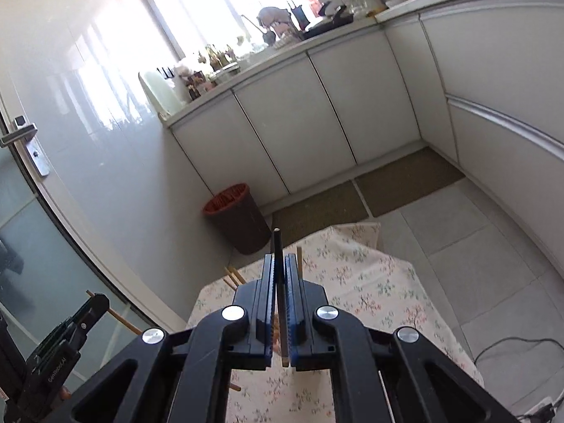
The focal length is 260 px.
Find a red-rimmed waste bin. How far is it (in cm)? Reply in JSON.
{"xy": [234, 213], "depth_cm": 115.4}
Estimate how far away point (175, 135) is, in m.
1.251
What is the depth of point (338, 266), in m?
0.596
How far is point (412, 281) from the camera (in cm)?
46.7
